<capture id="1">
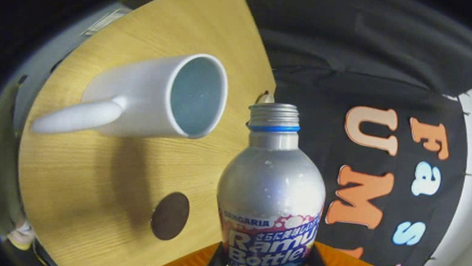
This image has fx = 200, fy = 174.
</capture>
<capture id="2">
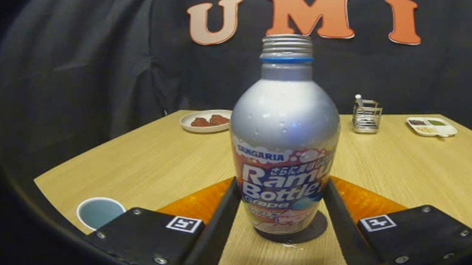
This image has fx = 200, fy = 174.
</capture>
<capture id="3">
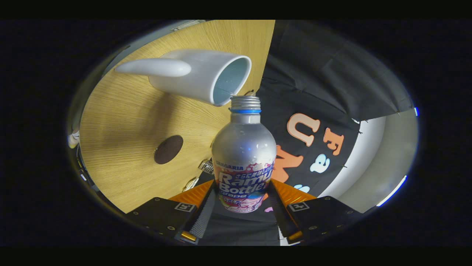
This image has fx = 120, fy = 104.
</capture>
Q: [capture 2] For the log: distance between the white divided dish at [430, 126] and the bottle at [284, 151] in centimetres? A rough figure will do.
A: 62
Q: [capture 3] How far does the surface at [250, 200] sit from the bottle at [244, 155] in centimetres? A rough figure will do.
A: 7
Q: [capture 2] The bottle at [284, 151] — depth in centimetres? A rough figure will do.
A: 10
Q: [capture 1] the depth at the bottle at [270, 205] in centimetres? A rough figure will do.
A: 9
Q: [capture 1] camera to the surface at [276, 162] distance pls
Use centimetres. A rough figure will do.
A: 10
